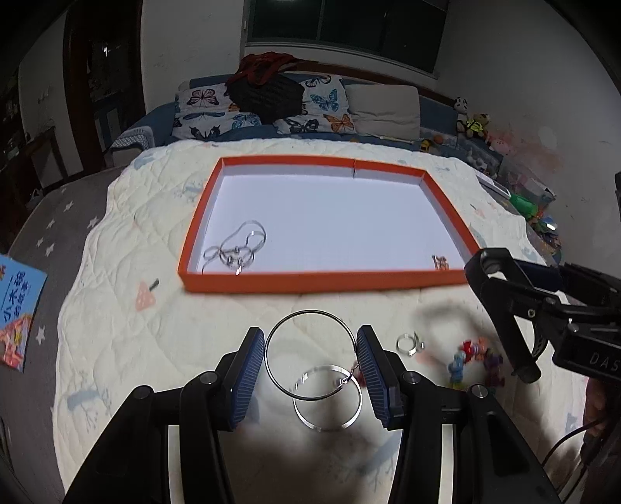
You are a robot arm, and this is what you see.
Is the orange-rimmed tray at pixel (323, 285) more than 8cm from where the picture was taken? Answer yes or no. Yes.
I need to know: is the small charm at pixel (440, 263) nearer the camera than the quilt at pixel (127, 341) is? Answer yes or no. No.
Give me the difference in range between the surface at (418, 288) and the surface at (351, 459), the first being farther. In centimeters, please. 9.4
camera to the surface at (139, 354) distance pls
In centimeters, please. 14.6
